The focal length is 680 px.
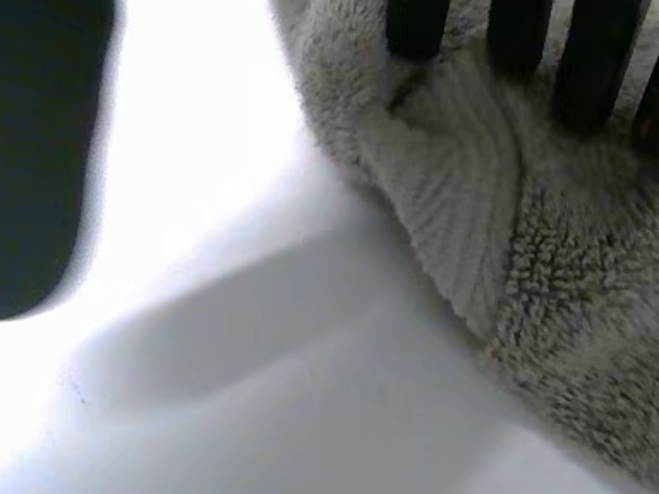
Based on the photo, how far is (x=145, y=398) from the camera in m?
0.161

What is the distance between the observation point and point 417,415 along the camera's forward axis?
16.1 centimetres

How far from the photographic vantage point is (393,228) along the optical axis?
18.9 centimetres

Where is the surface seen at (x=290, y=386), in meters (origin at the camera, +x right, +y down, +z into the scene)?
(-0.009, 0.033, 0.162)

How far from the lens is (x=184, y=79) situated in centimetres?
20.8

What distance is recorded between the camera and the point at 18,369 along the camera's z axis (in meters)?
0.163

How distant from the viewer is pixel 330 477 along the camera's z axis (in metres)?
0.152

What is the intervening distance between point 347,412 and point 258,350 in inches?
1.07

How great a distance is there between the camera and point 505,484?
0.156 meters

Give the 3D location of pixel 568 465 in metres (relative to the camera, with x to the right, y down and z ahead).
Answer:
(0.059, 0.054, 0.162)

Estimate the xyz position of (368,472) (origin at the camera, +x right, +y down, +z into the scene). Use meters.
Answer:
(0.009, 0.051, 0.153)

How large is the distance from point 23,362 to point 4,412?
12 mm

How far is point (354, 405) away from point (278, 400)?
1.8 cm

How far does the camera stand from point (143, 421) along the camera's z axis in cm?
15.9

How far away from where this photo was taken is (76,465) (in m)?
0.154
